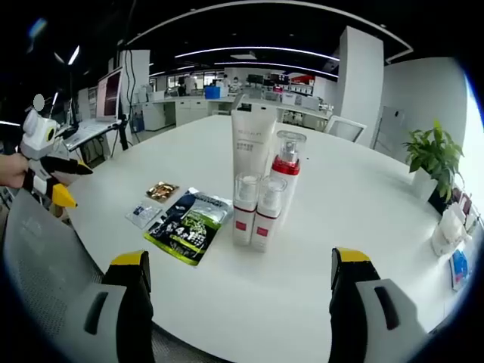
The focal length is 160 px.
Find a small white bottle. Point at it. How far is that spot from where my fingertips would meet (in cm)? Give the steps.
Where the fingertips would meet: pixel (253, 246), depth ≈ 12.8 cm
Small white bottle: pixel (269, 207), depth ≈ 18.1 cm
Ahead = object depth - fingertip depth = 18.1 - 12.8 = 5.3 cm
Right of the fingertips ≈ 2.3 cm
Down from the fingertips ≈ -2.5 cm
Straight-line distance = √(ahead² + right² + down²) = √(5.3² + 2.3² + (-2.5)²) = 6.3 cm
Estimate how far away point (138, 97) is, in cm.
306.7
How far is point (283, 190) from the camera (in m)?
0.17
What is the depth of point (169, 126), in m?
3.48
